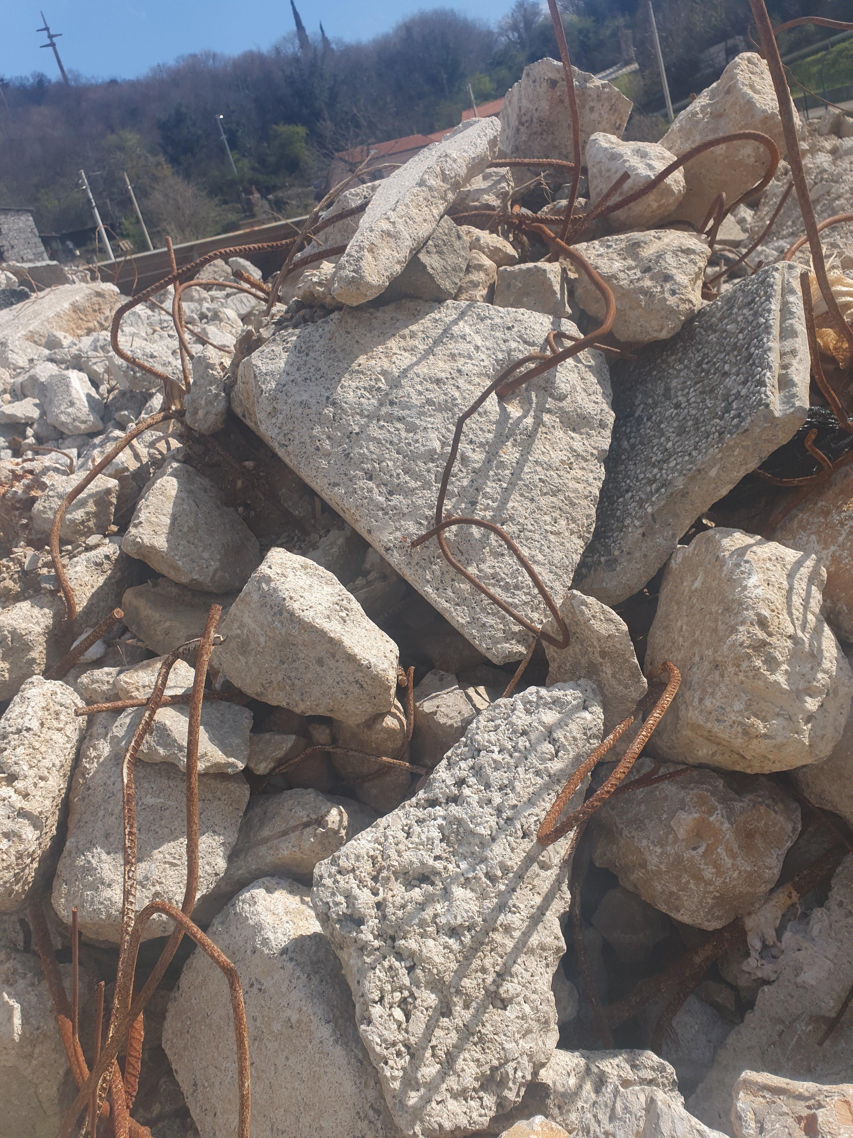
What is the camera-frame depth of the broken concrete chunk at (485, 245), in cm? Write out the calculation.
Edges: (460, 227), (517, 263)
Real span parallel to the image plane ~ 14.2 cm
Span in the image = sqrt((517 - 460)**2 + (263 - 227)**2) = 67 px
Focal length ~ 850 px
Distance from the camera = focal length * real span / span in the image = 850 * 14.2 / 67 = 180.1 cm
